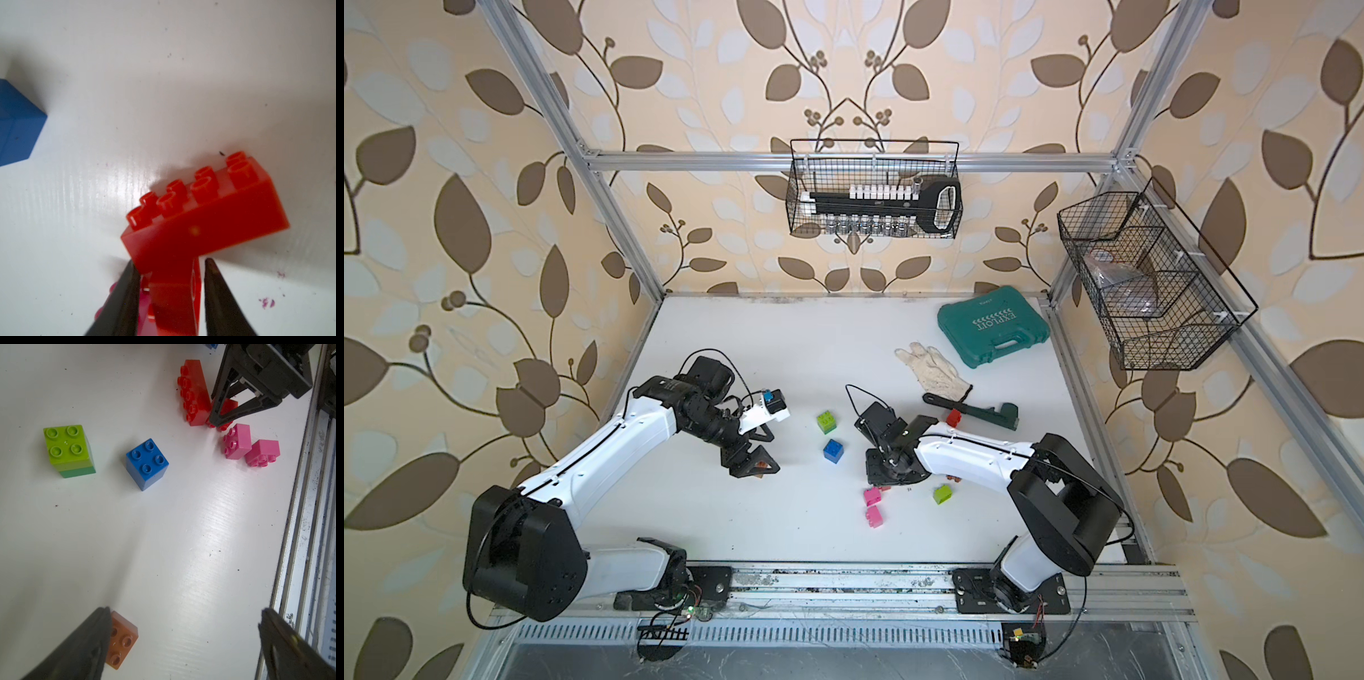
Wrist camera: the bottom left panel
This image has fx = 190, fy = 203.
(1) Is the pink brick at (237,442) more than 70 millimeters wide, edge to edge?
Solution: no
